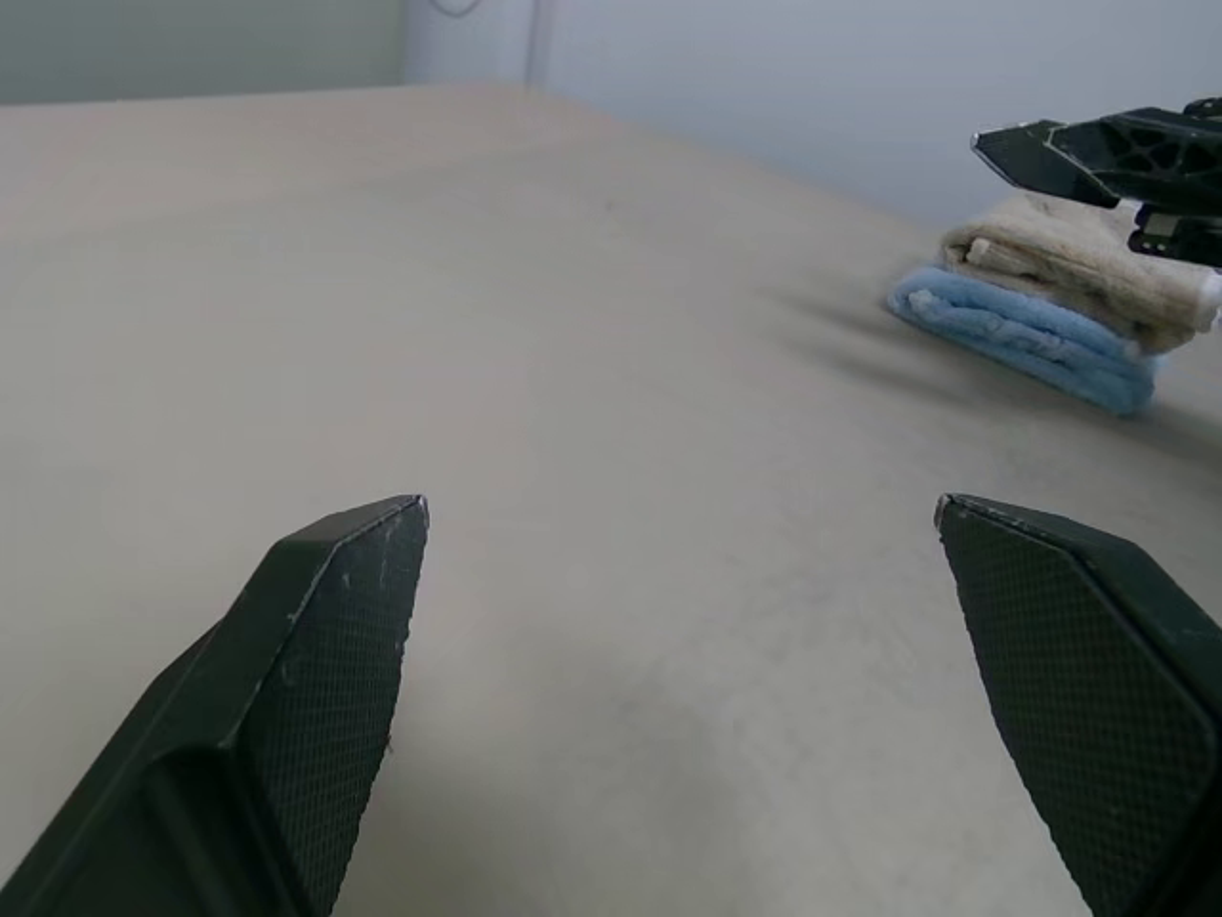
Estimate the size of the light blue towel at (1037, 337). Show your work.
Real span ≈ 14.8 cm
Opposite edges: (904, 279), (1152, 388)
Span in the image = √((1152 − 904)² + (388 − 279)²) = 271 px
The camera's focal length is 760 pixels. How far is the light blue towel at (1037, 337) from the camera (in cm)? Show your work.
Distance from the camera = focal length × real span / span in the image = 760 × 14.8 / 271 = 41.5 cm
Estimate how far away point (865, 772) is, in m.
0.18
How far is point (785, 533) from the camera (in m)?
0.26
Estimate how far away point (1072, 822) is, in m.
0.07
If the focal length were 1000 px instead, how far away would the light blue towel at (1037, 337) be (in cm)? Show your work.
Distance from the camera = focal length × real span / span in the image = 1000 × 14.8 / 271 = 54.6 cm
